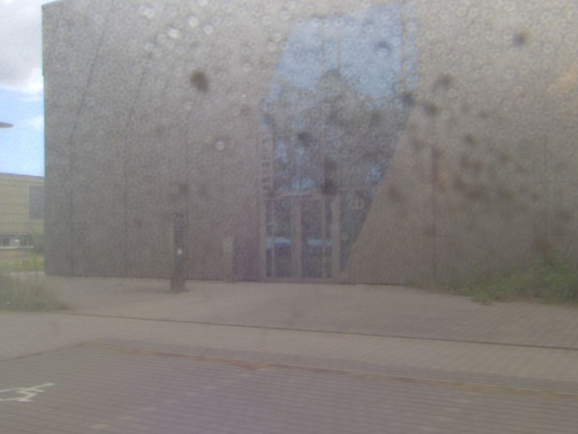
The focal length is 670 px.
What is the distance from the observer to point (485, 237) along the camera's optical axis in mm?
16774

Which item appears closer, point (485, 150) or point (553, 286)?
point (553, 286)

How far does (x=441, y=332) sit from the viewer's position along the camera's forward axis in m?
10.3

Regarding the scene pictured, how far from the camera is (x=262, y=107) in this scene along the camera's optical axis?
20.3 metres

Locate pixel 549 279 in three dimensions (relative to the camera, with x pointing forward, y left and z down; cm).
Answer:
(1414, -550, 128)

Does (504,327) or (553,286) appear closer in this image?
(504,327)

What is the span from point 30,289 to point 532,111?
490 inches

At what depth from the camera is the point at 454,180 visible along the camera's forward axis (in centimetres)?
1725

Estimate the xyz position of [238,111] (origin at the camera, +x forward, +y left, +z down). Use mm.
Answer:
(20835, 1581, -3118)

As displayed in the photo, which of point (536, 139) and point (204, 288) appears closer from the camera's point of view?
point (536, 139)

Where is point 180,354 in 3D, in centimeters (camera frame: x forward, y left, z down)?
(892, 147, 179)

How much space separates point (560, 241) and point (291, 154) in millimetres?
31120

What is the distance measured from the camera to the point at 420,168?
17690 millimetres

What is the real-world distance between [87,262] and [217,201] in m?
6.15

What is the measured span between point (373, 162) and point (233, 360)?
41.6m

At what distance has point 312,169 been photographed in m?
46.0

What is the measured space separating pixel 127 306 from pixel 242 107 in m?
8.21

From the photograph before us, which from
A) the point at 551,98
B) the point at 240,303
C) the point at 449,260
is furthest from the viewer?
the point at 449,260

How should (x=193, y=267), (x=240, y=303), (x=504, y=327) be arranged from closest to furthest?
(x=504, y=327) → (x=240, y=303) → (x=193, y=267)

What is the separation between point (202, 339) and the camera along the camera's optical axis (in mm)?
10171

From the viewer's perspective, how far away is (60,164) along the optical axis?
2491 centimetres

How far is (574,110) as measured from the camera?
625 inches

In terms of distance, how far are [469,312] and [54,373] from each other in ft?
25.0
